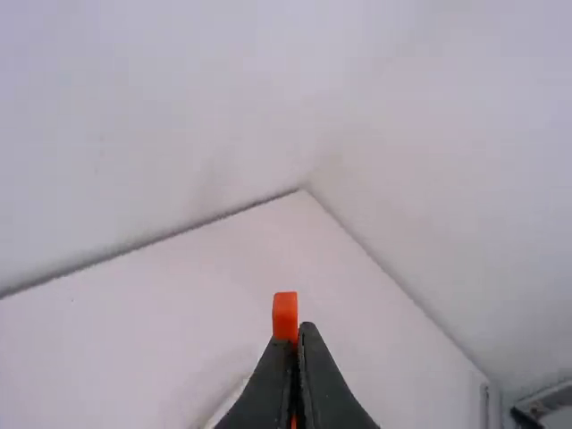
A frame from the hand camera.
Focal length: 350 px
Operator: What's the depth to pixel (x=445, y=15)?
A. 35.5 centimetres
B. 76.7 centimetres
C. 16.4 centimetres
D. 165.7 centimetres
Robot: B.
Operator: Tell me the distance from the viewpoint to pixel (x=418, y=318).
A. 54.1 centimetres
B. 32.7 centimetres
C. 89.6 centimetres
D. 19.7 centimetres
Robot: C.
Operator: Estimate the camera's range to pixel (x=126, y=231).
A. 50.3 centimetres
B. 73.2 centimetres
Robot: A.
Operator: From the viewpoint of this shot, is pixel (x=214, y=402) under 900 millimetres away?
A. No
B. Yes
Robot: B.
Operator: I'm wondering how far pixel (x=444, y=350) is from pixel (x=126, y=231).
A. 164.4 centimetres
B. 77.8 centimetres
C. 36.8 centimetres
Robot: B.
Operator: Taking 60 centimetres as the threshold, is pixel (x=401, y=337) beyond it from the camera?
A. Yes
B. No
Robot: A.
